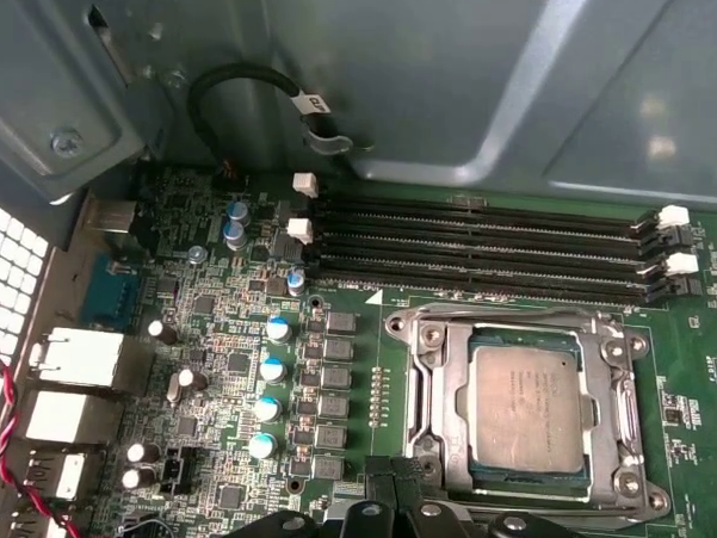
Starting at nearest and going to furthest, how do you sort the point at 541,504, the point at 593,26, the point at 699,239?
1. the point at 593,26
2. the point at 541,504
3. the point at 699,239

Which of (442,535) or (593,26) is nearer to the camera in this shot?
(442,535)

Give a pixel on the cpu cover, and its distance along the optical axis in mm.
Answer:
(436, 390), 168 mm

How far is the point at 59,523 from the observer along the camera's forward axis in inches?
5.38

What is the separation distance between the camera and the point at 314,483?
0.528 ft

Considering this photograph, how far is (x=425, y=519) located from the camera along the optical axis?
0.10 metres

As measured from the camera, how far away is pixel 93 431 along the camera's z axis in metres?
0.15

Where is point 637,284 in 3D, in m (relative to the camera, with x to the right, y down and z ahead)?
(0.113, 0.006, 0.189)

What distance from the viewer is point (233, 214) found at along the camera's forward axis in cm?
18.7

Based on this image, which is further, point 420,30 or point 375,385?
point 375,385

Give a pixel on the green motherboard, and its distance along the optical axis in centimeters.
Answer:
[212, 344], 17.7 centimeters

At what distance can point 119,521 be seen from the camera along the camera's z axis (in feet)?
0.51

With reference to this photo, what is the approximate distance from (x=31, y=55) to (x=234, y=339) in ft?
0.35

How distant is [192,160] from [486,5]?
0.426 ft

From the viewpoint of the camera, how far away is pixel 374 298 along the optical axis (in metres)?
0.19

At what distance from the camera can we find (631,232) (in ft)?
0.64

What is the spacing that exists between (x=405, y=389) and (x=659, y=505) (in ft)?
0.32

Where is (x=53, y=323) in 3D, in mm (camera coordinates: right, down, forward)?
(-99, 18, 151)

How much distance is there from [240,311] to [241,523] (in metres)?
0.07
